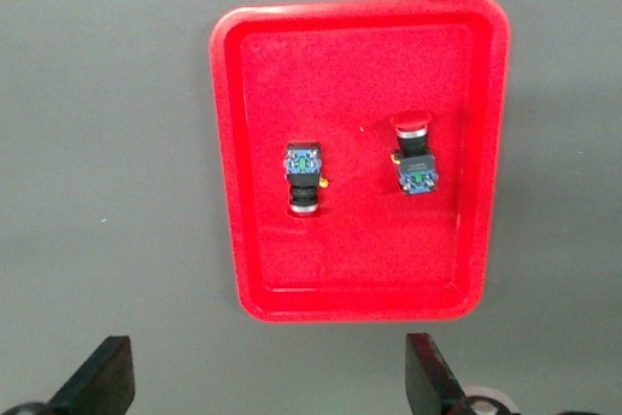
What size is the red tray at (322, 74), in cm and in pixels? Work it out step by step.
Actual size: about 33.6 cm
Opposite edges: (359, 2), (365, 320)
Size in pixels = sqrt((365 - 359)^2 + (320 - 2)^2) = 318 px
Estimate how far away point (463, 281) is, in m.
0.512
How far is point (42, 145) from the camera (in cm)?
49.1
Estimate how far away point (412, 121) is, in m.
0.462
